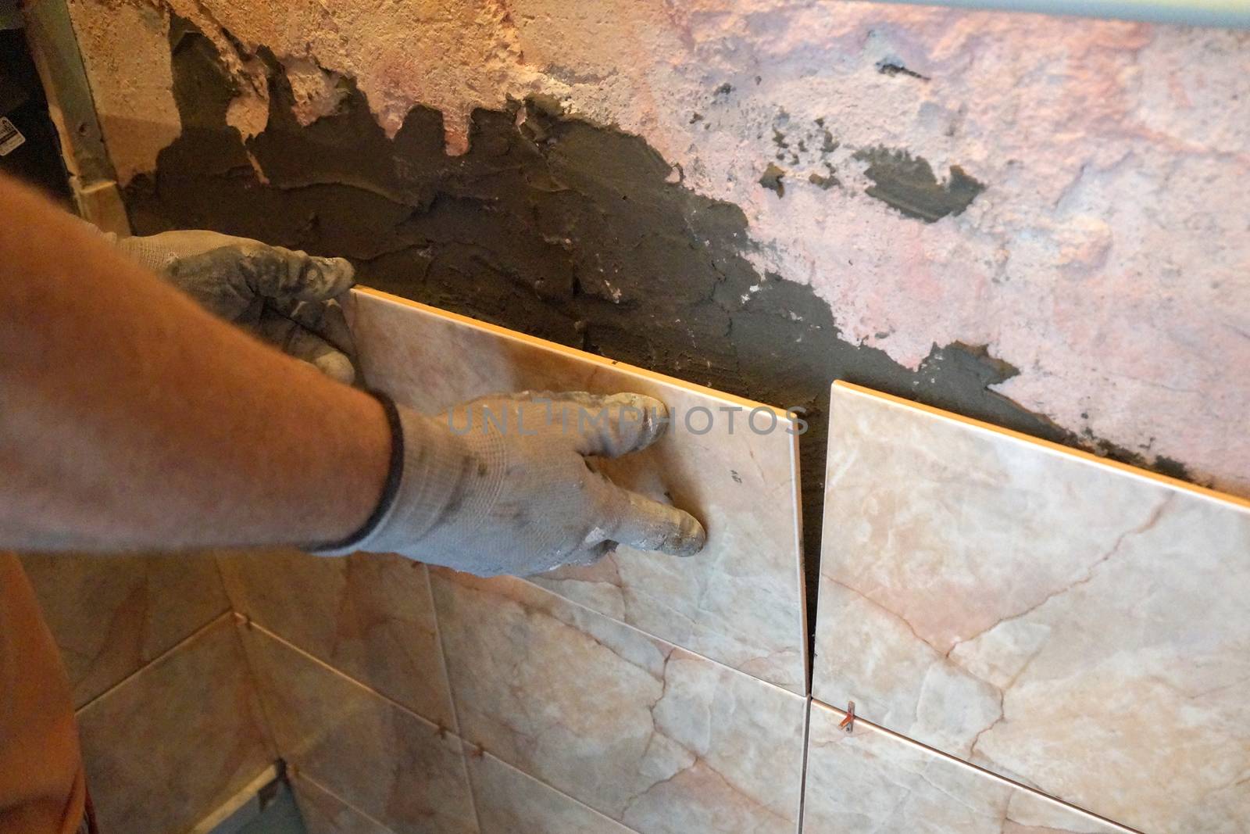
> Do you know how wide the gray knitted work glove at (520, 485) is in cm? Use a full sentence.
In reality, the gray knitted work glove at (520, 485) is 9.5 cm wide.
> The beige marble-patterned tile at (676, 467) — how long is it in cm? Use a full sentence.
Measured end to end, the beige marble-patterned tile at (676, 467) is approximately 34.2 cm.
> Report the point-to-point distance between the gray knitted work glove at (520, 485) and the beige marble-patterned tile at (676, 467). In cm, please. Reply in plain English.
Straight-line distance, the gray knitted work glove at (520, 485) to the beige marble-patterned tile at (676, 467): 12.2 cm.
